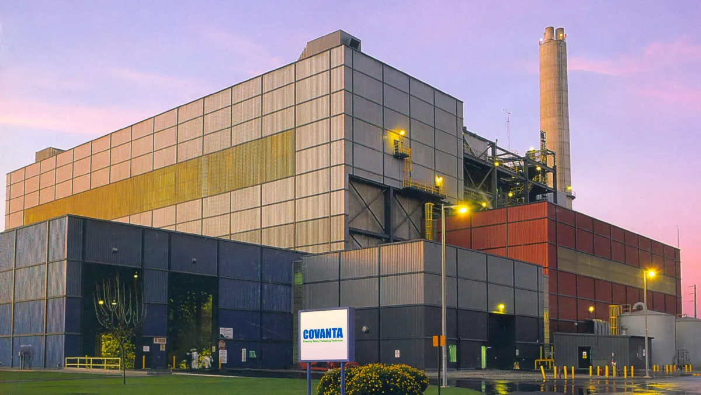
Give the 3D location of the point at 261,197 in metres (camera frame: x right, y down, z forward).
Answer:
(-9.38, 0.00, 78.00)

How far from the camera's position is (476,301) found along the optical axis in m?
62.7

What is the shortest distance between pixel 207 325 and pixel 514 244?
110 ft

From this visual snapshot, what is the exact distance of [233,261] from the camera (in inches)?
2484

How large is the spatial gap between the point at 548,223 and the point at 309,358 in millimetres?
57745

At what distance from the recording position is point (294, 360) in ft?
218

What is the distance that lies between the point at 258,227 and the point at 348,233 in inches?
485

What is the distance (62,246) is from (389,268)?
24.8 m

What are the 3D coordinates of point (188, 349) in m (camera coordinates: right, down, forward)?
(-12.92, 12.06, 59.03)

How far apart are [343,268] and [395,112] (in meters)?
20.7

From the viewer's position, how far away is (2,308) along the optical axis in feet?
190

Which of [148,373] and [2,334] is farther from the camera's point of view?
[2,334]

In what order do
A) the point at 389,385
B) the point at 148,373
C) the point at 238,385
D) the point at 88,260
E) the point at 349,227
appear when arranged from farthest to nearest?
the point at 349,227
the point at 88,260
the point at 148,373
the point at 238,385
the point at 389,385

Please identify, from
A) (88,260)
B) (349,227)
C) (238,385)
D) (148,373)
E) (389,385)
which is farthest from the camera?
(349,227)

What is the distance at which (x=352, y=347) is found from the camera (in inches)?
811

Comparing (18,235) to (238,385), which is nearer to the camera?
(238,385)

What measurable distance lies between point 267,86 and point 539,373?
41.1 metres

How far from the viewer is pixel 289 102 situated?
7681 centimetres

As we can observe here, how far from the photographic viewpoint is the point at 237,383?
3719 cm

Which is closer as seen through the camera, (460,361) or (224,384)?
(224,384)

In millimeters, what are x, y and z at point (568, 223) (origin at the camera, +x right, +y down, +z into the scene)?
(23146, 2727, 78562)

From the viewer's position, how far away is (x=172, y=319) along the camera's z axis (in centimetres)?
5809

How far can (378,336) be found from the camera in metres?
59.8
